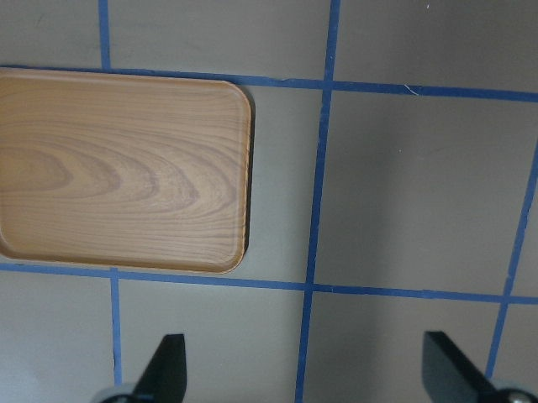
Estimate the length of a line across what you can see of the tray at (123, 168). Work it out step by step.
Real size ~ 22.6 cm
Opposite edges: (116, 265), (128, 76)
Size in pixels = sqrt((128 - 116)**2 + (265 - 76)**2) = 189 px
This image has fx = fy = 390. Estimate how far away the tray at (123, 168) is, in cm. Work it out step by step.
Depth = focal length * real size / size in pixels = 390 * 22.6 / 189 = 46.6 cm
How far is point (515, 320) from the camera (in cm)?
48.7
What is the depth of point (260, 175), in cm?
45.2
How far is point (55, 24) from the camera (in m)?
0.419
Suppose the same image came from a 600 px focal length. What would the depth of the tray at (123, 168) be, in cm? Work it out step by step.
Depth = focal length * real size / size in pixels = 600 * 22.6 / 189 = 71.7 cm
